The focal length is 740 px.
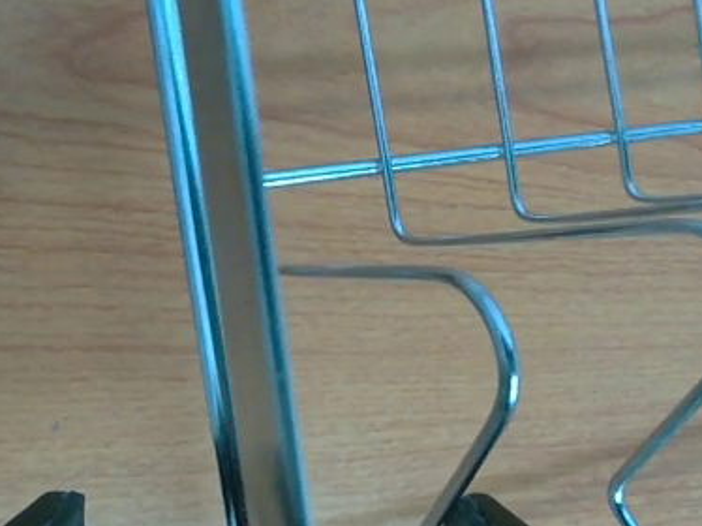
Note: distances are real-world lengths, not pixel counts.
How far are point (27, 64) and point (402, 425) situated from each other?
11.9 centimetres

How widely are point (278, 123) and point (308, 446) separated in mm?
75

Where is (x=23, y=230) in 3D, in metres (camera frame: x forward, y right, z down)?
(0.145, -0.068, -0.007)

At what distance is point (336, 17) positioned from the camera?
174 mm

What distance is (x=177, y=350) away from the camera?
0.520ft

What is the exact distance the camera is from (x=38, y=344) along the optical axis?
14.6cm

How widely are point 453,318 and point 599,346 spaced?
4.7cm

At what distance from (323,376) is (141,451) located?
0.045 metres

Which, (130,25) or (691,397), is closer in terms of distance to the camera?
(130,25)

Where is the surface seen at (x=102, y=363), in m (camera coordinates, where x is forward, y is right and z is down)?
(0.152, -0.053, 0.022)

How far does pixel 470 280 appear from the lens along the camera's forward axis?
0.618 ft

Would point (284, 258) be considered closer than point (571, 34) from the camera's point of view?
Yes

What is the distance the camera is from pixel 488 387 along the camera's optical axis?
193 millimetres

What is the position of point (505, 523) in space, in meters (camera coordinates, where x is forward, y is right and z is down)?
(0.083, 0.017, 0.029)

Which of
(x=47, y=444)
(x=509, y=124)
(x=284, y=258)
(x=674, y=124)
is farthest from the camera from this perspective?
(x=674, y=124)

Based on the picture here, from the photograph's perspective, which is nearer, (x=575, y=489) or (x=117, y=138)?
(x=117, y=138)

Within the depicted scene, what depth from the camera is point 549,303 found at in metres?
0.201

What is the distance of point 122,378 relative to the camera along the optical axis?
154 millimetres

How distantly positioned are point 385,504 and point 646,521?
83 mm

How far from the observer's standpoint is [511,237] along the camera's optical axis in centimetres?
19.5

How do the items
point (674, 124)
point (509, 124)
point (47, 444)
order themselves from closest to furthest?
1. point (47, 444)
2. point (509, 124)
3. point (674, 124)

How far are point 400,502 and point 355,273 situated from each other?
5.8cm

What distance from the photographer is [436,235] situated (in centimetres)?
18.6
